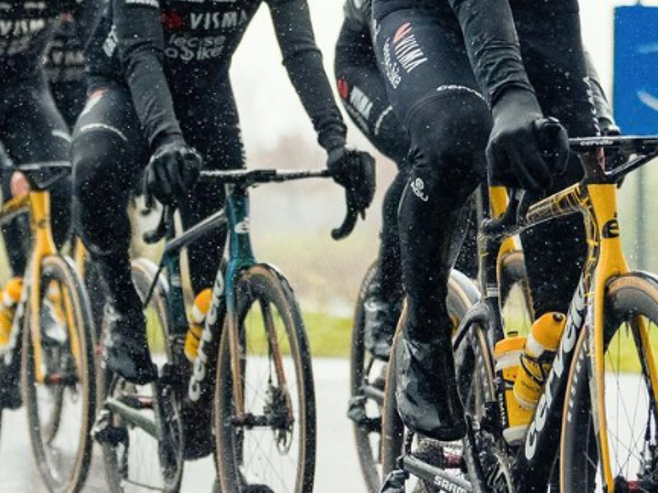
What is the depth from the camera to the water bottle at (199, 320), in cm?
1300.8
